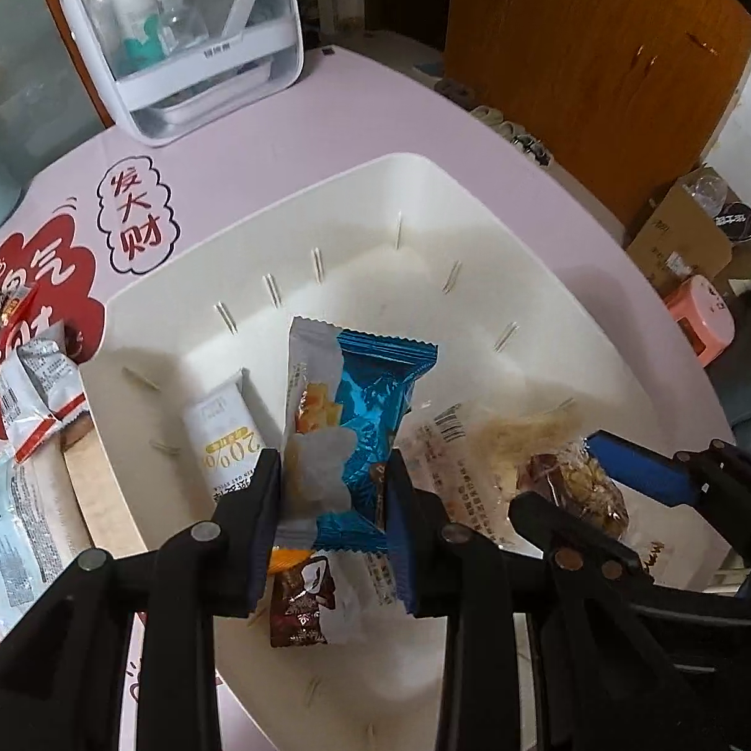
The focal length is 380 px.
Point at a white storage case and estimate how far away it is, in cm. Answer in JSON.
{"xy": [214, 69], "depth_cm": 32.1}
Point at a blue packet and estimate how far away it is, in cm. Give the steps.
Location: (352, 382)
Edges: (322, 548), (365, 333)
Size in pixels = sqrt((365 - 322)**2 + (548 - 333)**2) = 219 px
Physical size ~ 7.1 cm
Distance = focal length * physical size / size in pixels = 380 * 7.1 / 219 = 12.3 cm
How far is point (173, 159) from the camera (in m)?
0.375
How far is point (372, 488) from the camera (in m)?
0.111
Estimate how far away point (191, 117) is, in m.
0.372
